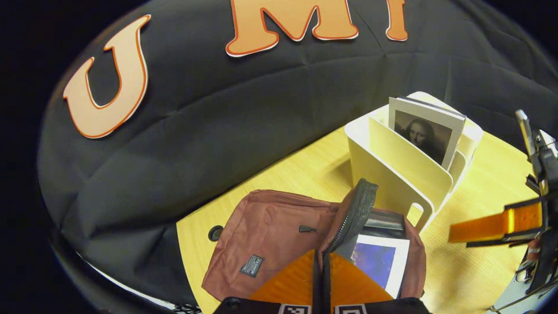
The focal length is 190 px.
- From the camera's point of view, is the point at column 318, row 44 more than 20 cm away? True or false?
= True
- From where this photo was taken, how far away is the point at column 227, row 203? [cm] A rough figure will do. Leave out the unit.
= 53
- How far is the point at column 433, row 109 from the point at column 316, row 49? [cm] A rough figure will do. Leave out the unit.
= 31
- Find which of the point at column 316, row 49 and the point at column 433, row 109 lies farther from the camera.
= point at column 316, row 49
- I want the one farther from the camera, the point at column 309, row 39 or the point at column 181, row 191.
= point at column 181, row 191
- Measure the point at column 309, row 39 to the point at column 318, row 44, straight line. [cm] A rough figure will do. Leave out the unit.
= 3
